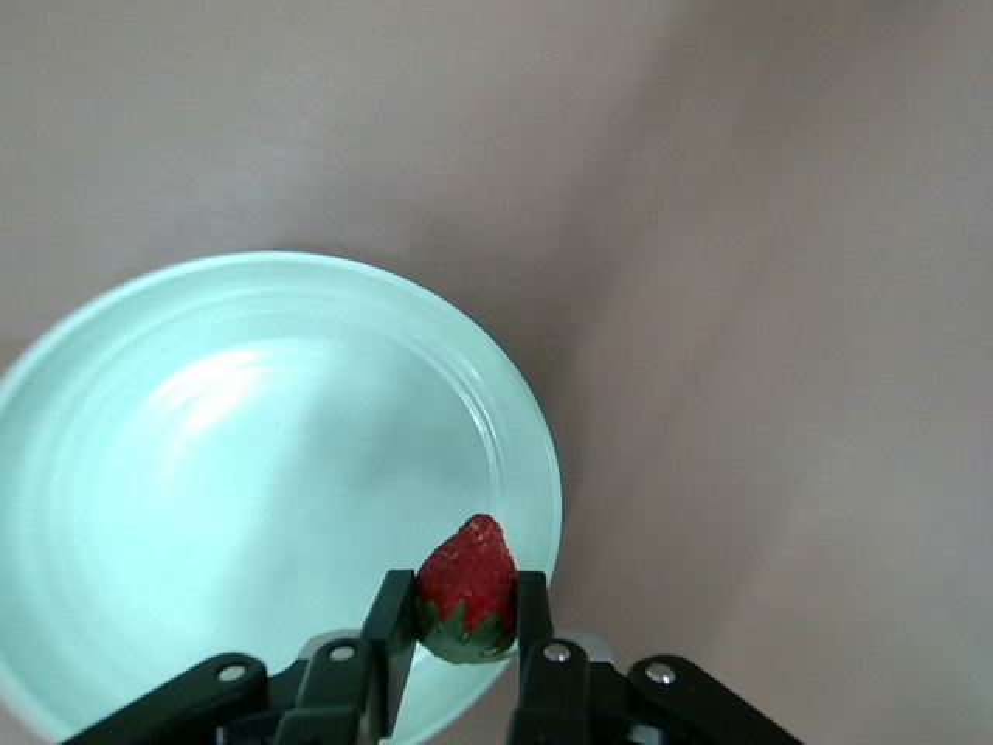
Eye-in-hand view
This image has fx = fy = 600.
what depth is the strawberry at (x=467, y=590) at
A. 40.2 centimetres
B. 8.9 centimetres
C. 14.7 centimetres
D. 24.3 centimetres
C
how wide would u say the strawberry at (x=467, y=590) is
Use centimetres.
2.5 centimetres
